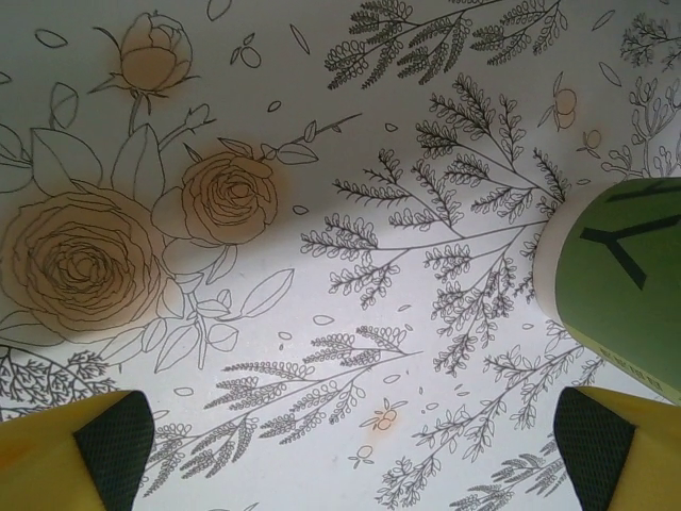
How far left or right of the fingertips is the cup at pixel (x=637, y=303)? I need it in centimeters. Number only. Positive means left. -7.9
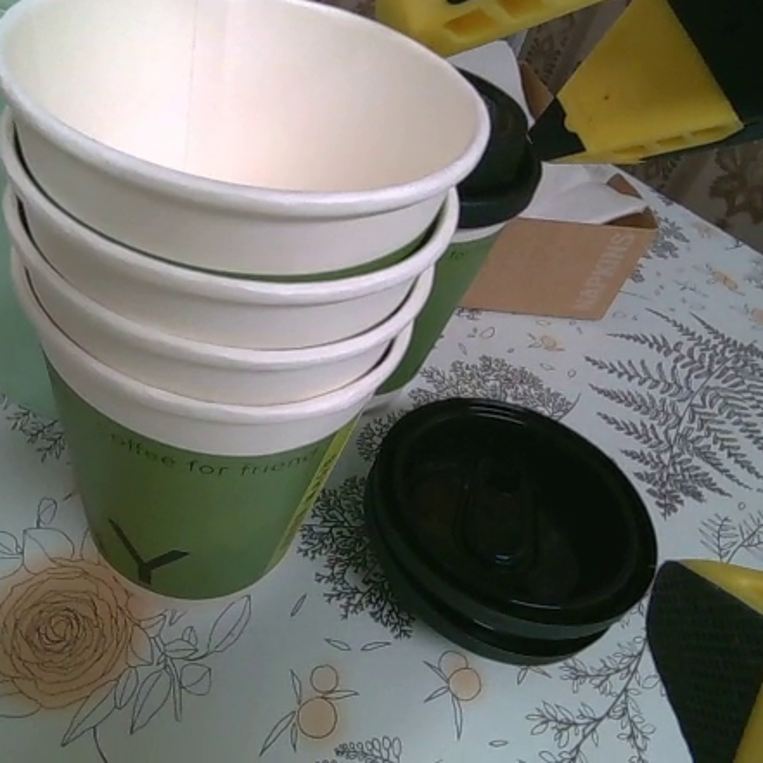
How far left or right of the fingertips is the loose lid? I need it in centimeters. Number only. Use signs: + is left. -6.5
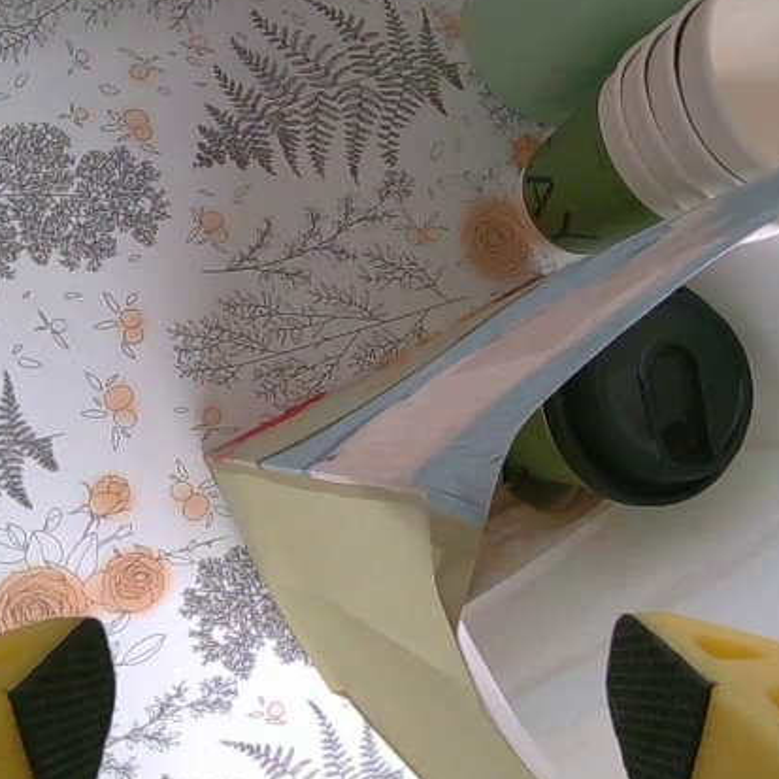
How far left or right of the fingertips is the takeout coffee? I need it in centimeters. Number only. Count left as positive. -11.0
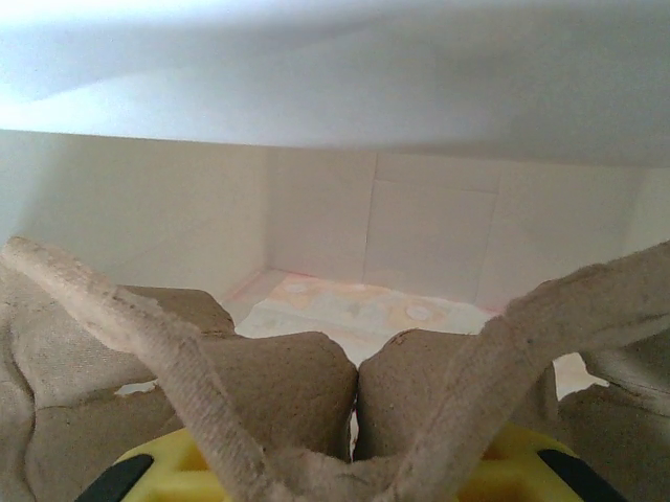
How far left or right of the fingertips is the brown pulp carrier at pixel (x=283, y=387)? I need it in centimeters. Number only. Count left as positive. 1.1
